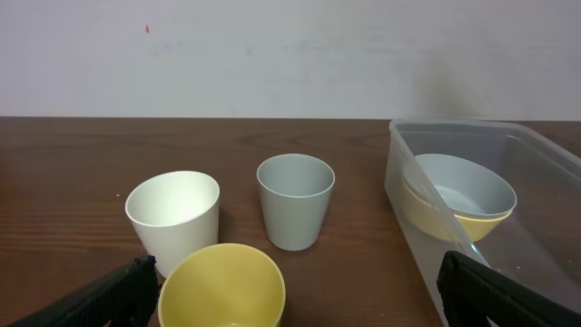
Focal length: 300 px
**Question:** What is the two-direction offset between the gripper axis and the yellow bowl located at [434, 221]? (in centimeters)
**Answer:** 11.9 cm right / 7.9 cm down.

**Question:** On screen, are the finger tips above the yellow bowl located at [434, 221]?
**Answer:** No.

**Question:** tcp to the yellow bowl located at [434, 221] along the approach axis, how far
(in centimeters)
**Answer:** 12.9 cm.

